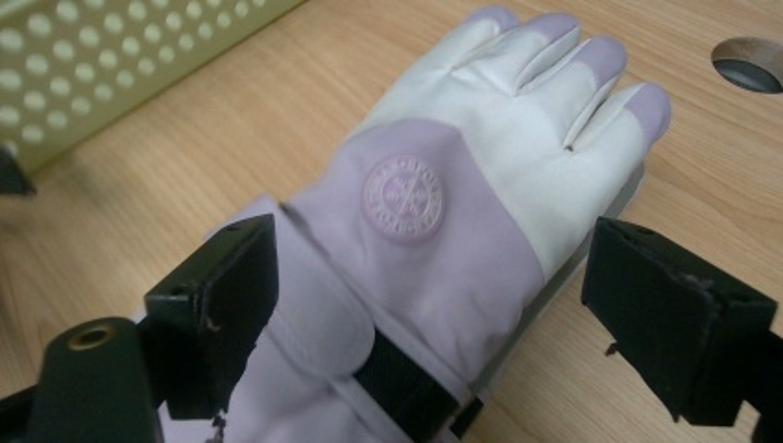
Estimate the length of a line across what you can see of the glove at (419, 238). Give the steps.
Real size ≈ 8.1 cm
Edge pixels: (328, 172), (521, 312)
Size in pixels = √((521 − 328)² + (312 − 172)²) = 238 px
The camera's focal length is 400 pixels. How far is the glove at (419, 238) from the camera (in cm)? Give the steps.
Depth = focal length × real size ÷ size in pixels = 400 × 8.1 ÷ 238 = 13.6 cm
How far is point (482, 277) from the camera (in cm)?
12.8
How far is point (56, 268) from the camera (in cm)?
21.6
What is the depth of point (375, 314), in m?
0.12
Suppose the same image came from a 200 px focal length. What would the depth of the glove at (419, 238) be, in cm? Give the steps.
Depth = focal length × real size ÷ size in pixels = 200 × 8.1 ÷ 238 = 6.8 cm
